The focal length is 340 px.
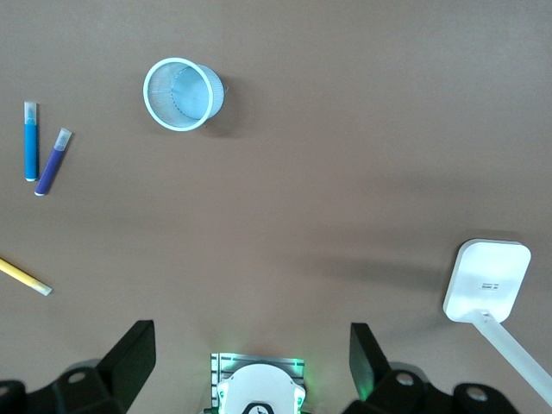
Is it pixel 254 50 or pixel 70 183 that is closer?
pixel 254 50

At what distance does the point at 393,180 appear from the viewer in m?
0.554

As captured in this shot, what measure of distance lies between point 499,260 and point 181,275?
0.578 meters

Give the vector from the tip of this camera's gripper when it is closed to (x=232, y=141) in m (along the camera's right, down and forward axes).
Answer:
(-0.063, -0.169, 0.376)

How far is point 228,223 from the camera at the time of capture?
0.592 m

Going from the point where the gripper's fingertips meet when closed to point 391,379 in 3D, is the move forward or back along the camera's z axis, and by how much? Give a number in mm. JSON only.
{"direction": "back", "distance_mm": 58}

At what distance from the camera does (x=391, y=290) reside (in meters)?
0.629

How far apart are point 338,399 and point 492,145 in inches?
23.57

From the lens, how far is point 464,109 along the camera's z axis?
20.08 inches

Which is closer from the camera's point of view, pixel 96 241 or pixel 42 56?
pixel 42 56

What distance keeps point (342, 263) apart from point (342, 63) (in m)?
0.339

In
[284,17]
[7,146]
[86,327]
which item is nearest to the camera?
[284,17]

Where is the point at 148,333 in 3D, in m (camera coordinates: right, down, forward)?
(-0.056, 0.055, 0.145)

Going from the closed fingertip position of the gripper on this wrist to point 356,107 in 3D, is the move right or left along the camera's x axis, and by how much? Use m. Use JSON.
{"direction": "right", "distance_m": 0.132}

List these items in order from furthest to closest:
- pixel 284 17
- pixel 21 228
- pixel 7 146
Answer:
pixel 21 228, pixel 7 146, pixel 284 17

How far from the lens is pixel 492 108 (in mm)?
508

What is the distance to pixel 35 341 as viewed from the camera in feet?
2.312

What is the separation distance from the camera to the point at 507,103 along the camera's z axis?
1.654ft

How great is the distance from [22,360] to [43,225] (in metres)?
0.346

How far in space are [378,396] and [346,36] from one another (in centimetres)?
49.4

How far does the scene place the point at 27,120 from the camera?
20.90 inches

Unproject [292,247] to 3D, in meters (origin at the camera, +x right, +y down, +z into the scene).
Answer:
(0.026, 0.072, 0.604)

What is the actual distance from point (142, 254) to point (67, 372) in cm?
54.6

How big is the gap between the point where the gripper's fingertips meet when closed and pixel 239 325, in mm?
540

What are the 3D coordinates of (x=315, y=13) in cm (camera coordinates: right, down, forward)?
(5.3, -27.8, 47.2)

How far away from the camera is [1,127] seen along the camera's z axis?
0.547 metres
